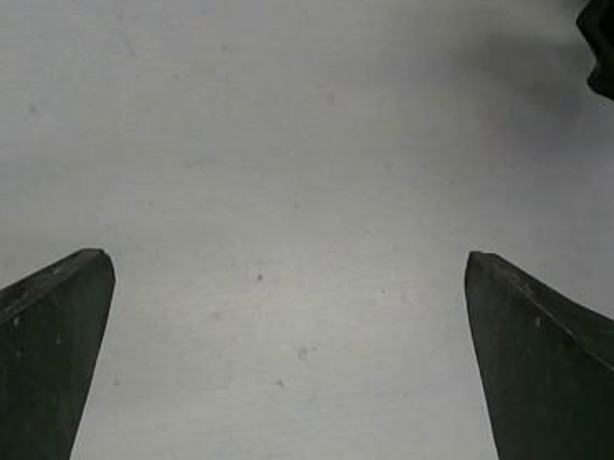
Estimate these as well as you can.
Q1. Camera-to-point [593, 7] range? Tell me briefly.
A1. Point [593, 7] lies at roughly 32.3 centimeters from the camera.

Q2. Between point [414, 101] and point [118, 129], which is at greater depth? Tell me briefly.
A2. Between point [118, 129] and point [414, 101], the one that lies farther from the camera is point [414, 101].

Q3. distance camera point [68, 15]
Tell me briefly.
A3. Point [68, 15] appears at a camera distance of 36.1 centimeters.

